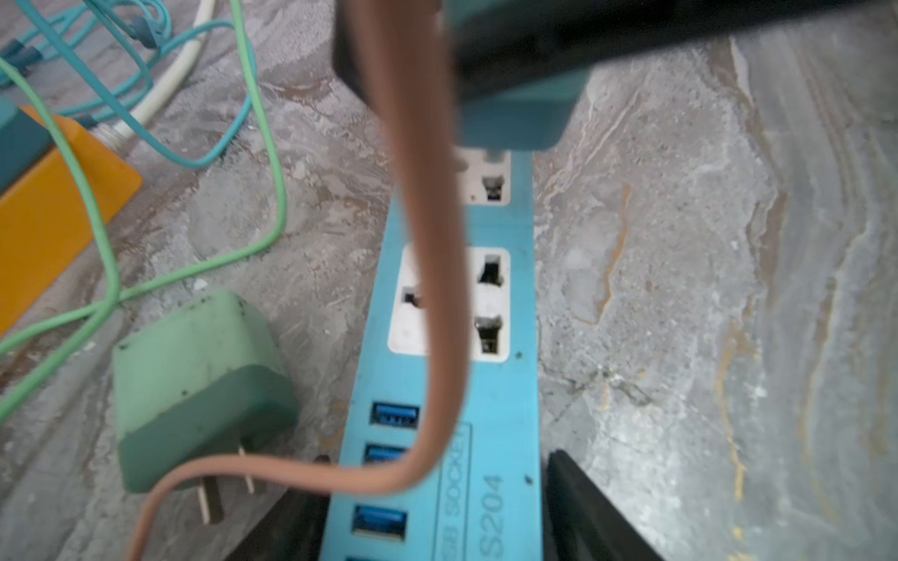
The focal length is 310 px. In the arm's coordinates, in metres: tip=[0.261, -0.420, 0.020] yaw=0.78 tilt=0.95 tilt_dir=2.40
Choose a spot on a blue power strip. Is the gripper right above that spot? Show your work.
Blue power strip: pixel (500, 413)
Going straight down, the gripper lands at: (441, 464)
Error right in the picture ≈ 0.016 m
Error up in the picture ≈ 0.011 m
Picture right, in the arm's axes = (cos(yaw), sin(yaw)) = (cos(0.78), sin(0.78)) = (0.711, 0.703)
Picture up, in the arm's axes = (-sin(yaw), cos(yaw)) = (-0.703, 0.711)
Move = error right × picture right + error up × picture up = 0.016 × (0.711, 0.703) + 0.011 × (-0.703, 0.711) = (0.004, 0.019) m
Target = tip + move = (0.261, -0.420) + (0.004, 0.019) = (0.265, -0.401) m
Distance to move = √(0.004² + 0.019²) = 0.019 m
Lined up (within 0.02 m)? 0.019 < 0.02, so yes
